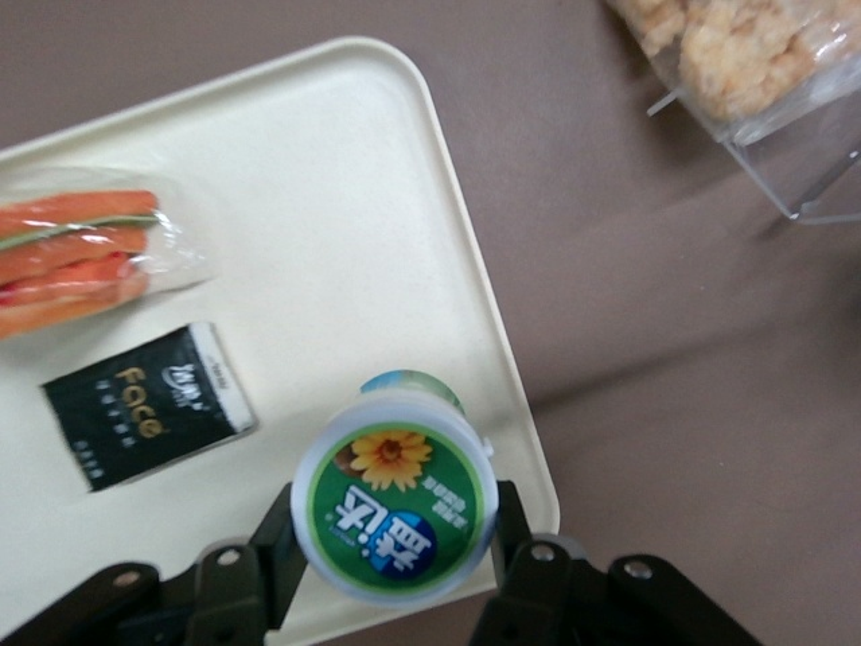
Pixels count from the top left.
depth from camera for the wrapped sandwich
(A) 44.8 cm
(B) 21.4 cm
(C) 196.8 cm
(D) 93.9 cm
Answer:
(B)
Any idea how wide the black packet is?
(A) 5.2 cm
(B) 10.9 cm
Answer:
(A)
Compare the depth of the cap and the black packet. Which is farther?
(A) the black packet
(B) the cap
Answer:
(A)
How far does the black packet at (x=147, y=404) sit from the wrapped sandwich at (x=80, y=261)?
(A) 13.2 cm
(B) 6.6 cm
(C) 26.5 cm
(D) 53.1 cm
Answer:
(B)
